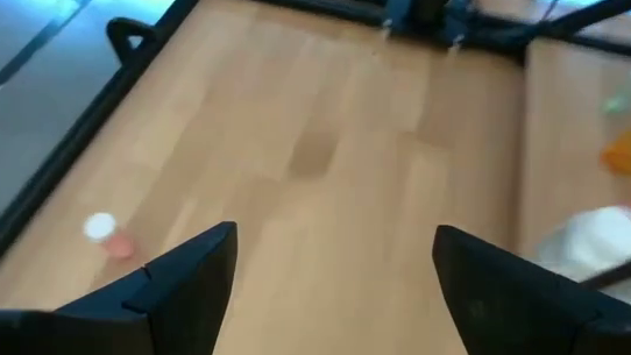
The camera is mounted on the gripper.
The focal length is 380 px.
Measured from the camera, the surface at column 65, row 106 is 1550 mm away.
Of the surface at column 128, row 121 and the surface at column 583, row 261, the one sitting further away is the surface at column 128, row 121.
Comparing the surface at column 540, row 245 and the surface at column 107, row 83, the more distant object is the surface at column 107, row 83.
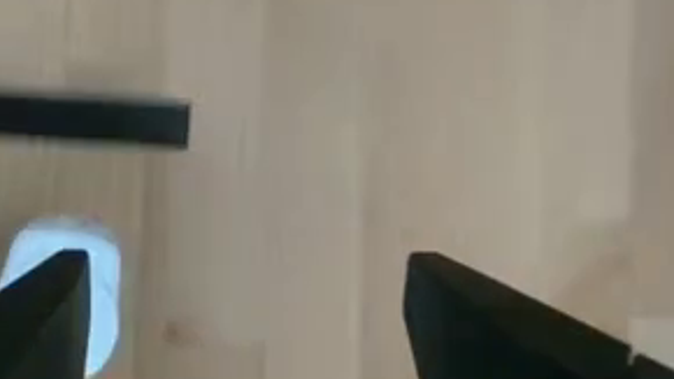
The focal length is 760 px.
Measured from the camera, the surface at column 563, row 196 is 409 mm away.
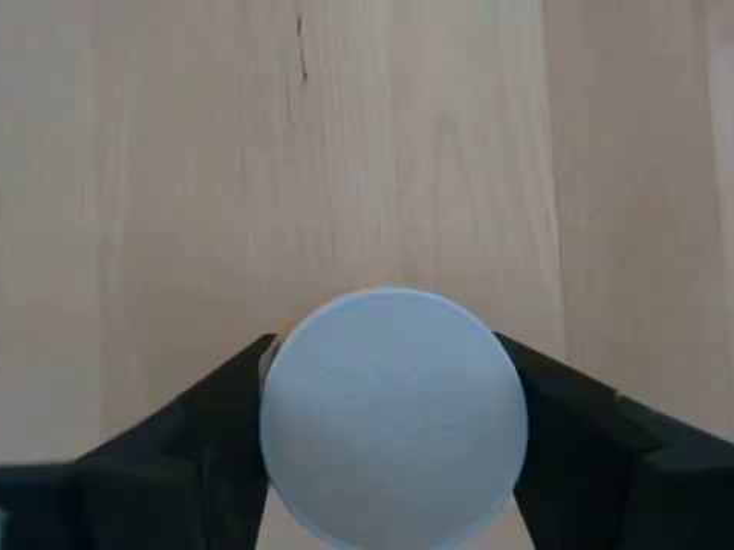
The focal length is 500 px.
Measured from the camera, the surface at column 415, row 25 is 153 mm away.
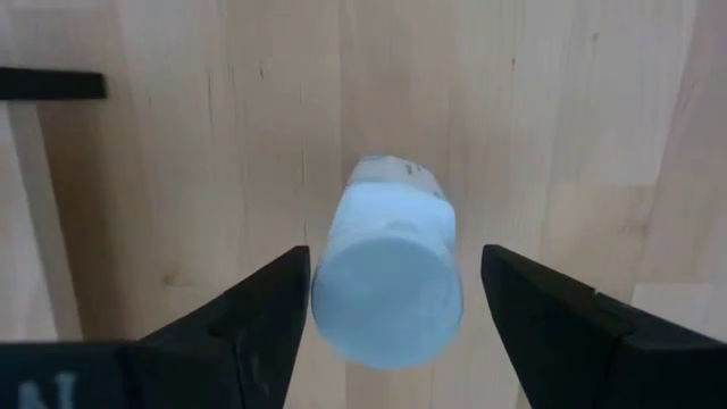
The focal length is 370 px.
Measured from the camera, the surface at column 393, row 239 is 87 mm away.
